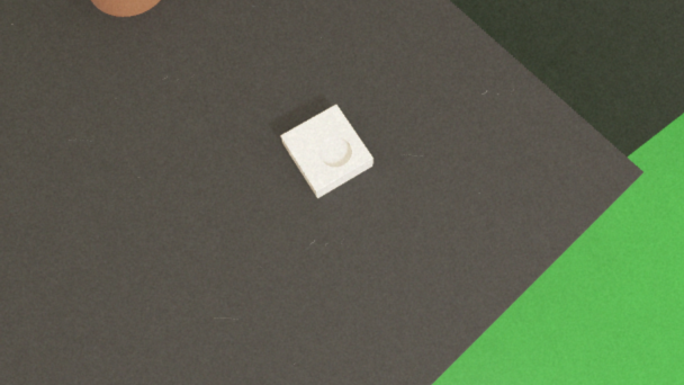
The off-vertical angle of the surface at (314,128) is 90°.
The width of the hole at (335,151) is 29 mm.
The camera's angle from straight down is 18°.
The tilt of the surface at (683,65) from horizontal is 90°.
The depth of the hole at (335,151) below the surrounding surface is 6 mm.
